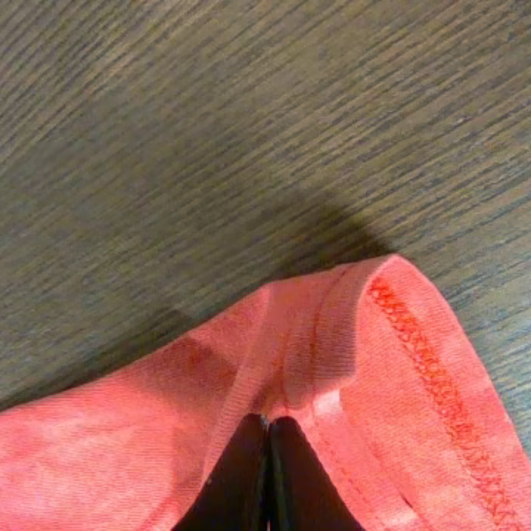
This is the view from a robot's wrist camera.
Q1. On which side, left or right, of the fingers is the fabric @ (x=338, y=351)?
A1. right

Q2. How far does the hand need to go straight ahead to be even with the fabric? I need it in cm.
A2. 1.8

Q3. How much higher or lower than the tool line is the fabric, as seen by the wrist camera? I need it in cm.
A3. up by 0.9

